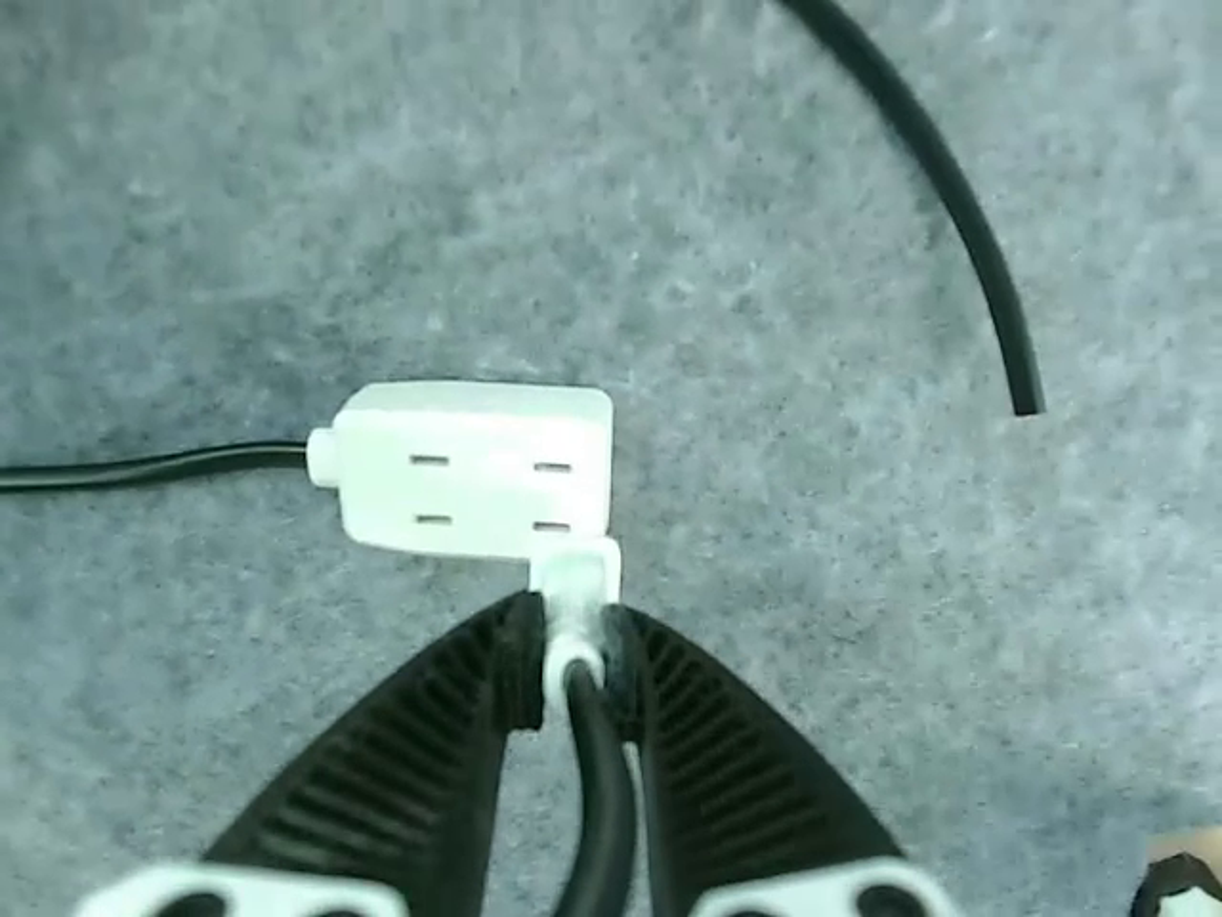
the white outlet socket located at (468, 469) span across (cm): 3.1
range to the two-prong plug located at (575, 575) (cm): 14.3
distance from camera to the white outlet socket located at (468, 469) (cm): 15.1
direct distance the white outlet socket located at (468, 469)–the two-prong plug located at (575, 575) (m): 0.027
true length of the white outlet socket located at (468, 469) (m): 0.055
